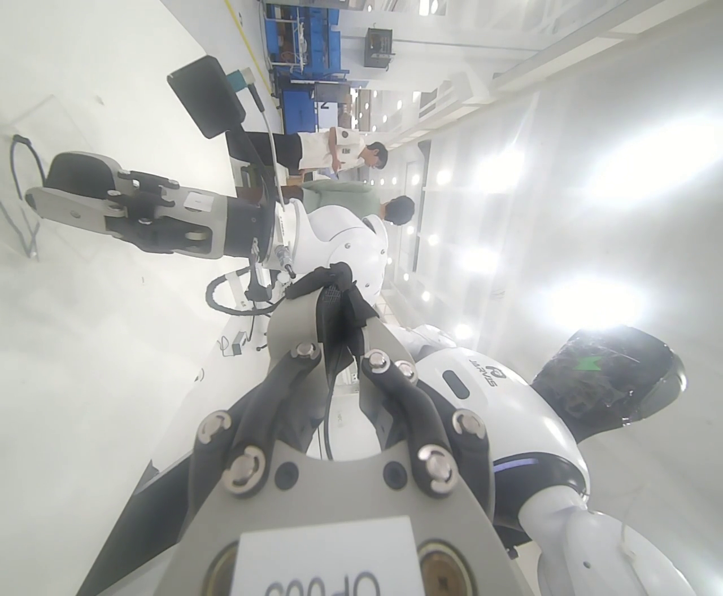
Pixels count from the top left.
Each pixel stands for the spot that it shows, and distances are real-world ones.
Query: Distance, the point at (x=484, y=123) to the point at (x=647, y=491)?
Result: My estimate is 529 centimetres.
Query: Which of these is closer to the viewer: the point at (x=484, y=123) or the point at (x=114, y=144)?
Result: The point at (x=114, y=144) is nearer the lens.
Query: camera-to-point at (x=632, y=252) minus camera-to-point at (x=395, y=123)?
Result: Approximately -306 centimetres.
